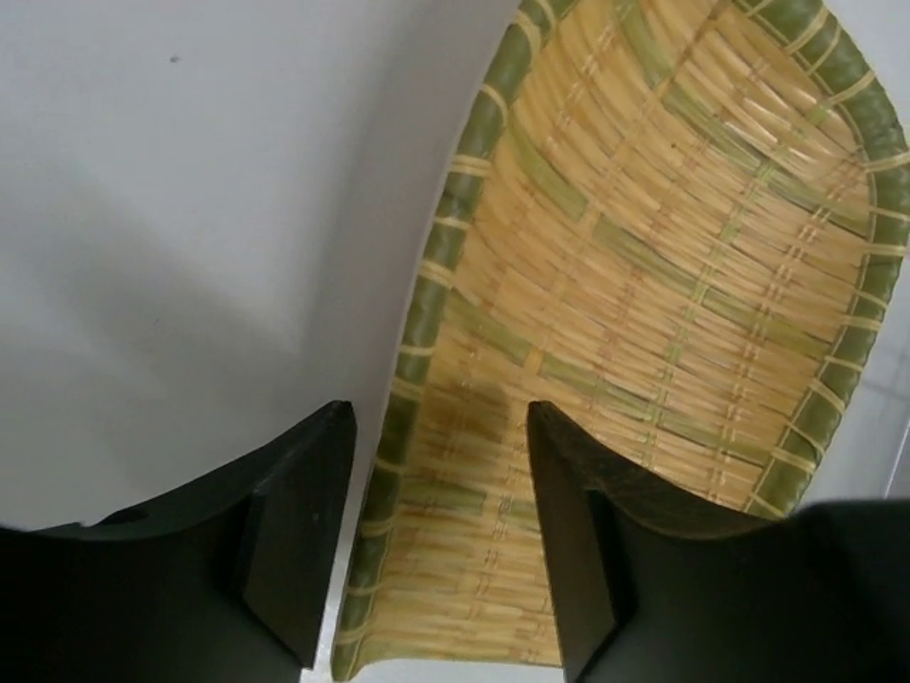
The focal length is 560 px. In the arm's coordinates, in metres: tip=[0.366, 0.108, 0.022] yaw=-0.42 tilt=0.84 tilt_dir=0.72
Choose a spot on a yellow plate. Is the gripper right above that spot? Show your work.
Yellow plate: pixel (668, 285)
Spot straight below the gripper: (437, 410)
Gap right in the image ~ 0.080 m
Gap up in the image ~ 0.031 m
Image right, in the arm's axes = (cos(yaw), sin(yaw)) = (cos(-0.42), sin(-0.42)) = (0.913, -0.408)
Image up, in the arm's axes = (-sin(yaw), cos(yaw)) = (0.408, 0.913)
Move = gap right * image right + gap up * image up = 0.080 * (0.913, -0.408) + 0.031 * (0.408, 0.913) = (0.086, -0.004) m
Target = tip + move = (0.366, 0.108) + (0.086, -0.004) = (0.452, 0.104) m
Length of the move = sqrt(0.086**2 + (-0.004)**2) = 0.086 m
Lined up (within 0.02 m)? 0.086 >= 0.02, so no
